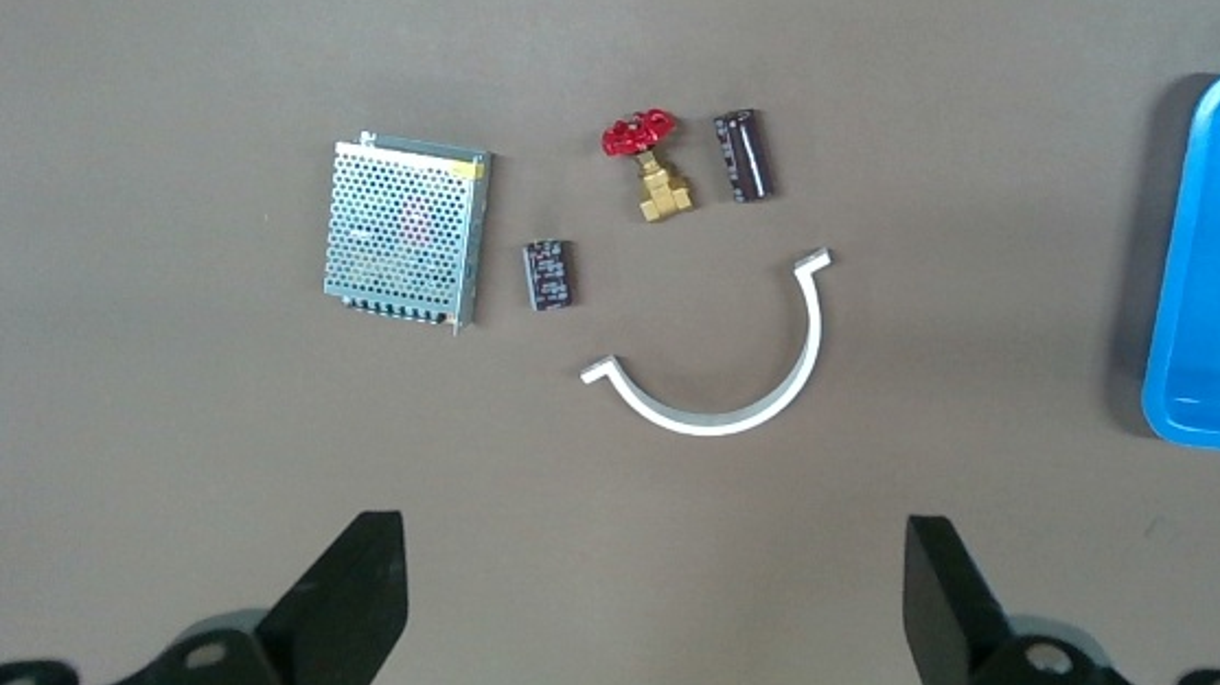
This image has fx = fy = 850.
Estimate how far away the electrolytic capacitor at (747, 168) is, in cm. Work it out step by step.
True span ≈ 6.3 cm
Endpoints: (732, 112), (756, 201)
Apparent span = √((756 - 732)² + (201 - 112)²) = 92 px
Depth = focal length · true span / apparent span = 850 · 6.3 / 92 = 58.2 cm
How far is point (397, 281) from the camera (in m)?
0.60
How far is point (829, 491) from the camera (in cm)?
64.5
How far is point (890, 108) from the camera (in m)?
0.60
